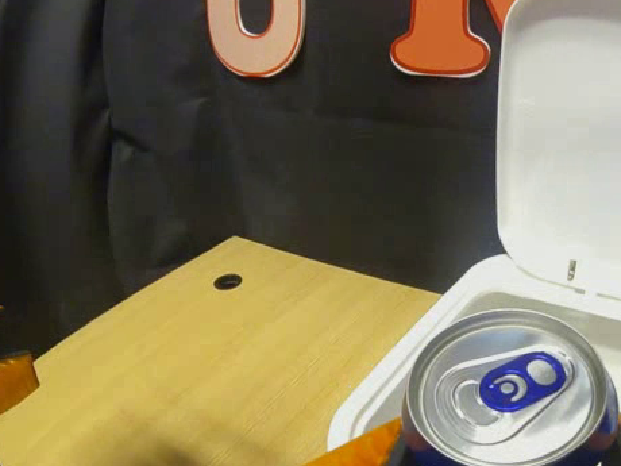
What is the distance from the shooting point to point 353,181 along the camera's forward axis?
0.591 metres

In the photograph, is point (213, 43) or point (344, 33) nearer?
point (344, 33)

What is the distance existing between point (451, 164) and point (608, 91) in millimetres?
322

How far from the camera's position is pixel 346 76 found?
49.2 cm

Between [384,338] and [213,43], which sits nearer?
[384,338]

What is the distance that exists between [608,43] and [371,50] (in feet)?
1.151

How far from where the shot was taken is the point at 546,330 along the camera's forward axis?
0.325 ft

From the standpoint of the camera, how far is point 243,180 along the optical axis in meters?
0.796

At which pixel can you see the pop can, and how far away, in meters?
(509, 403), 0.091 meters

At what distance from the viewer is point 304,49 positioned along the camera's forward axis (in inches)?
20.35

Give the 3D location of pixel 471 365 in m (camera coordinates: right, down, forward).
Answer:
(0.040, 0.040, 0.104)

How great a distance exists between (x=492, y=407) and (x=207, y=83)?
2.494ft

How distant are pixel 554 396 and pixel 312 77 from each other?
1.724 ft

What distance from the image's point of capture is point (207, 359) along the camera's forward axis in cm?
57.2

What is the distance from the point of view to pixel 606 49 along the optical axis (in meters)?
0.130

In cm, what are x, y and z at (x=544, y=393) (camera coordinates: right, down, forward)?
(5.2, 4.5, 8.5)

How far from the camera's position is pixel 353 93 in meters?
0.500

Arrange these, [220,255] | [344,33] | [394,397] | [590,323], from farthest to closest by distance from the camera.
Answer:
[220,255]
[344,33]
[590,323]
[394,397]
